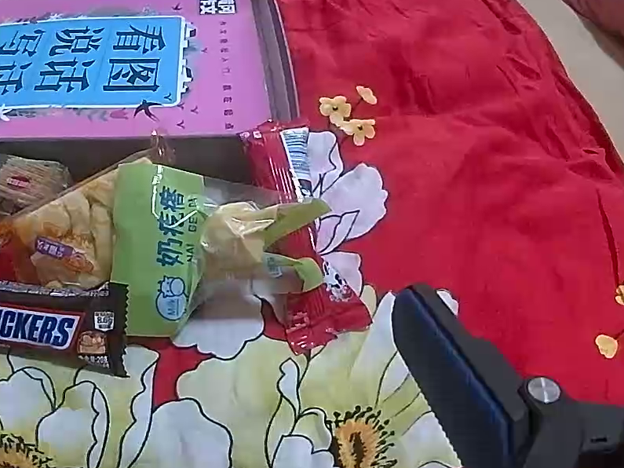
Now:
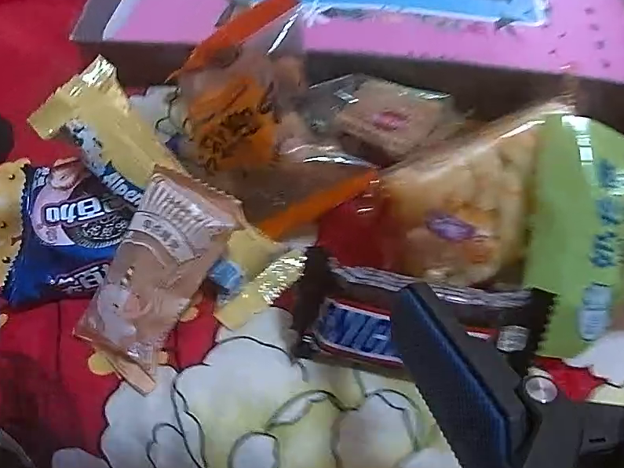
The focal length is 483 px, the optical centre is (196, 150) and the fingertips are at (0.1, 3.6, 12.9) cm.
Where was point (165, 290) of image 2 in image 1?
out of view
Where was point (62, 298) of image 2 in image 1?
out of view
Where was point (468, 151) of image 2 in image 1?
[62, 196]
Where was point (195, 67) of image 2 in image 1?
out of view
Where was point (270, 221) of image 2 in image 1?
out of view
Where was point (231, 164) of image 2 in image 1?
out of view
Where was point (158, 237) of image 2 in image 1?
out of view
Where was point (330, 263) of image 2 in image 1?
out of view
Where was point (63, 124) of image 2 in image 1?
out of view
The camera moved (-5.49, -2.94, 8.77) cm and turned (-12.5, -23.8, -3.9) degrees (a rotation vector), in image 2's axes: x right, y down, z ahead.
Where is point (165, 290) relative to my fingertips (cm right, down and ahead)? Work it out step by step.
Same point in image 1: out of view, so can't triangulate
Depth by eye ≈ 15.5 cm
Right of the camera = (x - centre x) × depth / focal length = (165 - 196) × 15.5 / 483 = -1.0 cm
Down from the camera = (y - centre y) × depth / focal length = (290 - 150) × 15.5 / 483 = 4.5 cm
From the fingertips = (right, down, depth) - fingertips = (-1.0, 4.5, 15.5) - (0.1, 3.6, 12.9) = (-1.1, 0.9, 2.6) cm
Between the fingers? no
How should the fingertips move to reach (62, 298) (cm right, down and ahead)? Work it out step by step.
Same point in image 1: out of view, so can't triangulate
Depth by eye ≈ 18.4 cm
Right of the camera ≈ -5.4 cm
Down from the camera ≈ 6.0 cm
From the fingertips = (right, down, depth) - fingertips = (-5.4, 6.0, 18.4) - (0.1, 3.6, 12.9) = (-5.5, 2.4, 5.5) cm
Between the fingers? no
